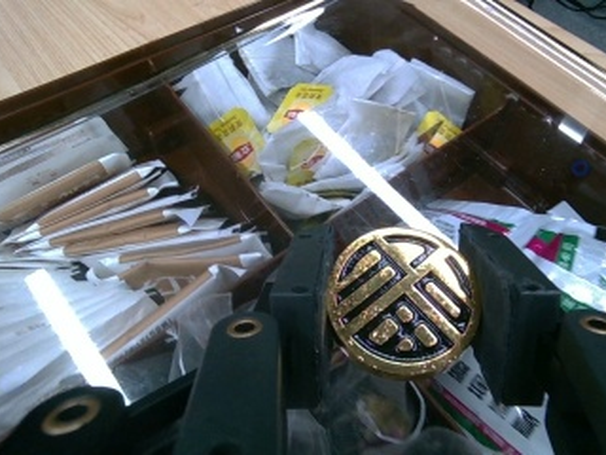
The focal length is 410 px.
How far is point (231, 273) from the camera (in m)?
0.147
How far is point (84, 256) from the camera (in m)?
0.151
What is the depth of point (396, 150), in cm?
19.6
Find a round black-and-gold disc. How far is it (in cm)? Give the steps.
Location: (402, 308)
Opposite edges: (383, 230), (418, 376)
Apparent size = √((418 - 383)² + (376 - 230)²) = 150 px
Actual size ≈ 3.2 cm
Depth = focal length × actual size / apparent size = 410 × 3.2 / 150 = 8.7 cm
